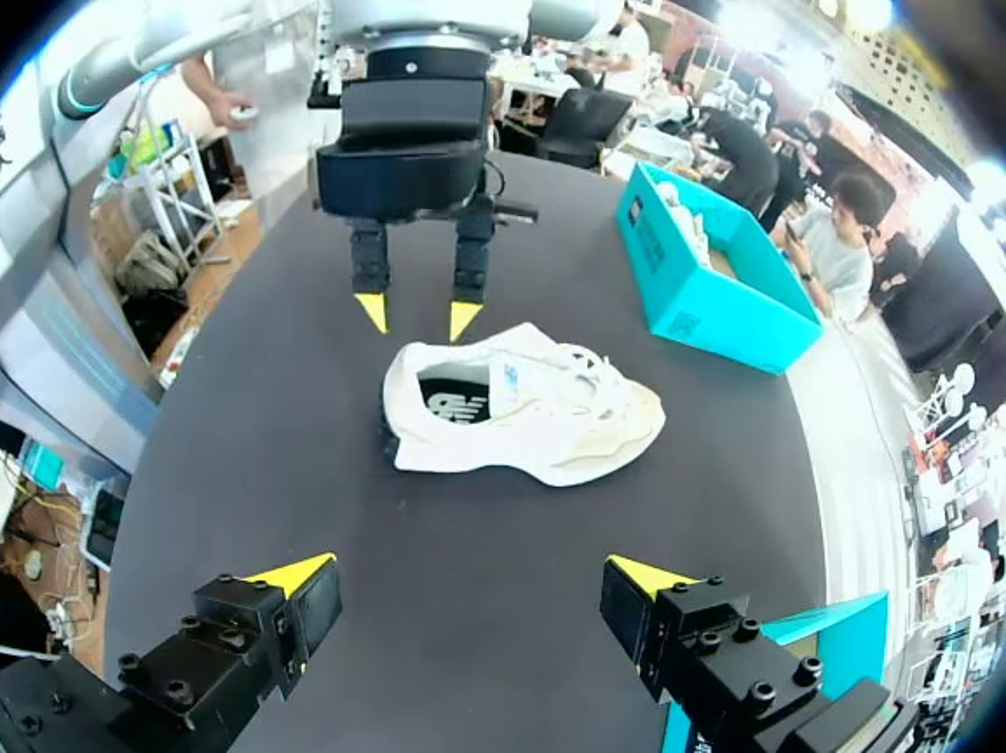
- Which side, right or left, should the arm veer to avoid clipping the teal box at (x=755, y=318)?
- left
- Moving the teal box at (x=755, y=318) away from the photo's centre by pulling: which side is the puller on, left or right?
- right
